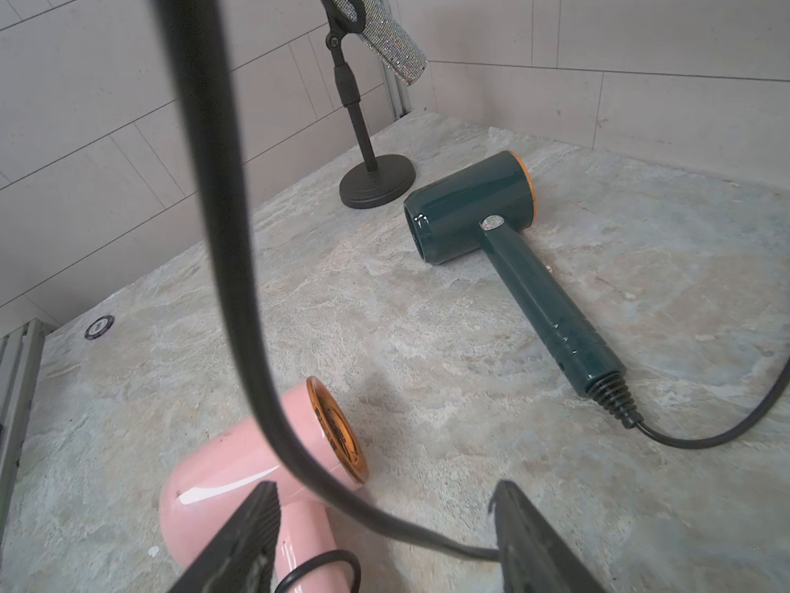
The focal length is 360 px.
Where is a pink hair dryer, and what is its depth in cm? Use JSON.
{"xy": [210, 483], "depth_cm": 21.3}
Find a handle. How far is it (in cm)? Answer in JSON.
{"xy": [586, 359], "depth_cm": 23.5}
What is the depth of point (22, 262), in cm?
54.8
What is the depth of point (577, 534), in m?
0.203
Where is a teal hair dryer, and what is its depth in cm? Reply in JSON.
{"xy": [469, 213], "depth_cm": 33.8}
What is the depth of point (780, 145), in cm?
32.2
